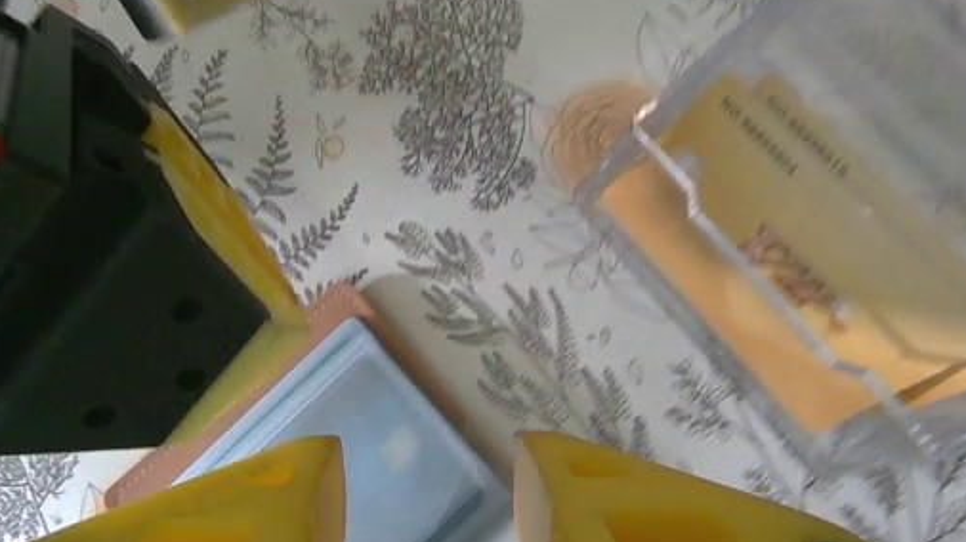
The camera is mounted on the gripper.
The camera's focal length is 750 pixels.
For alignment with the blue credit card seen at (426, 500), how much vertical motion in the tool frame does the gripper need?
Moving 97mm down aligns it.
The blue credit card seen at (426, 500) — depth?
Roughly 210mm from the viewpoint.
